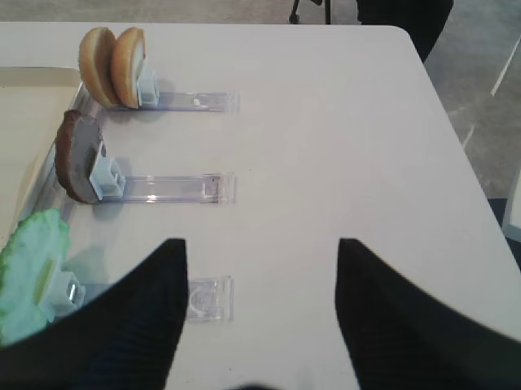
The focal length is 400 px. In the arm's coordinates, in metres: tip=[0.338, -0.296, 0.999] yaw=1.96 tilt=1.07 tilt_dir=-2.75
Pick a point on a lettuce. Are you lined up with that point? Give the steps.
Lettuce: pixel (28, 272)
Spot straight below the gripper: below the picture
Offset right in the picture ~ -0.164 m
Offset up in the picture ~ 0.072 m
Picture right, in the arm's axes = (cos(yaw), sin(yaw)) = (cos(1.96), sin(1.96)) = (-0.379, 0.925)
Picture up, in the arm's axes = (-sin(yaw), cos(yaw)) = (-0.925, -0.379)
Move = offset right * picture right + offset up * picture up = -0.164 * (-0.379, 0.925) + 0.072 * (-0.925, -0.379) = (-0.004, -0.179) m
New position = tip + move = (0.338, -0.296) + (-0.004, -0.179) = (0.334, -0.475) m
Distance to move = sqrt((-0.004)**2 + (-0.179)**2) = 0.179 m
Lined up (within 0.02 m)? 0.179 >= 0.02, so no
